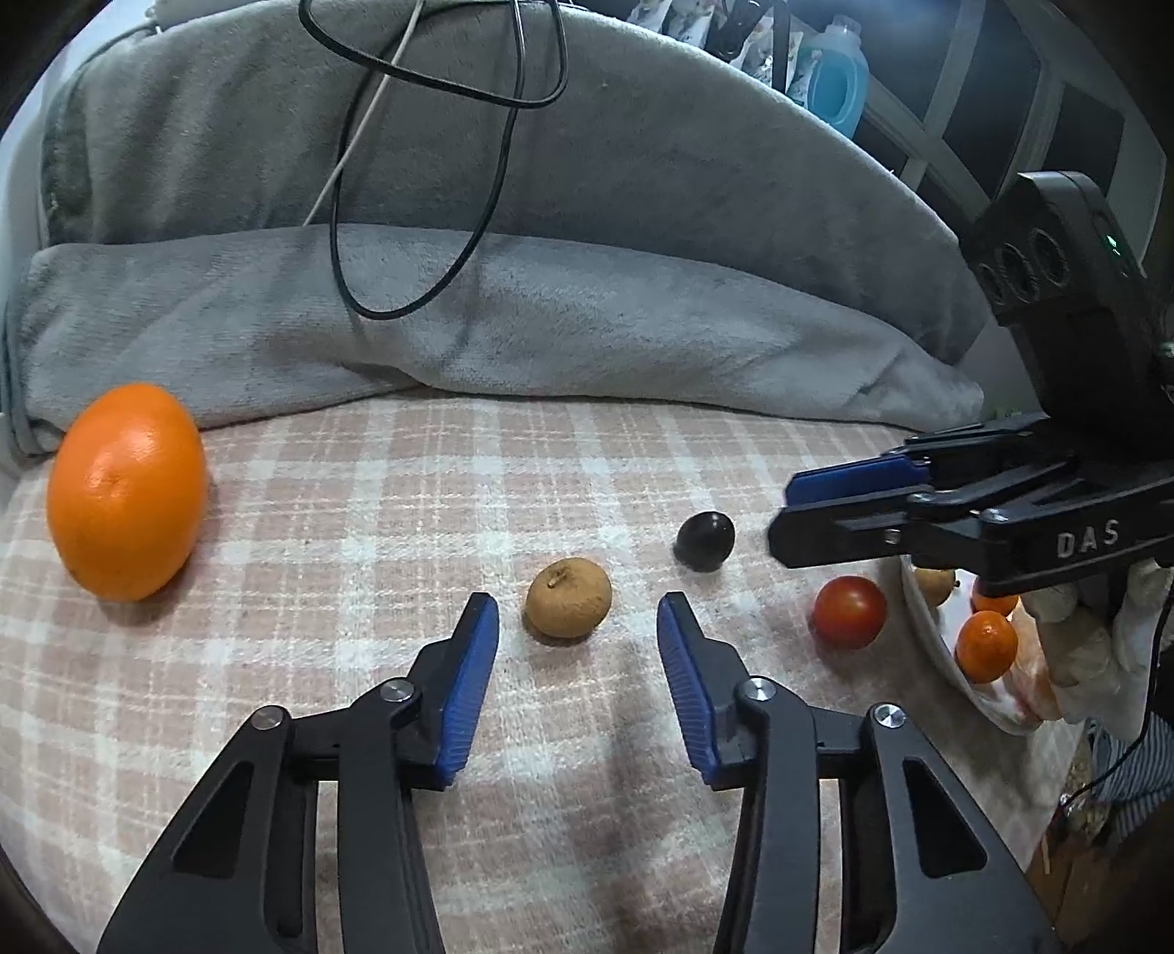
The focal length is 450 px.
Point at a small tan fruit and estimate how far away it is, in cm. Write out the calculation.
Pixel: (567, 596)
Endpoints: (548, 641), (589, 559)
Size in pixels = √((589 − 548)² + (641 − 559)²) = 92 px
True size ≈ 2.9 cm
Depth = focal length × true size / size in pixels = 450 × 2.9 / 92 = 14.2 cm
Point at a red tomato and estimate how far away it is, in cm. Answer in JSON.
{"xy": [850, 611], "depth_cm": 15.2}
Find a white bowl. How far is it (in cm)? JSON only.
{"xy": [947, 661], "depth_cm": 13.1}
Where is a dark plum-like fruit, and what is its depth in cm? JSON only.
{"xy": [705, 541], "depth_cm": 16.8}
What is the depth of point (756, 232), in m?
0.234
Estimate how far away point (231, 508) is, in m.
0.133
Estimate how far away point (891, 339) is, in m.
0.300
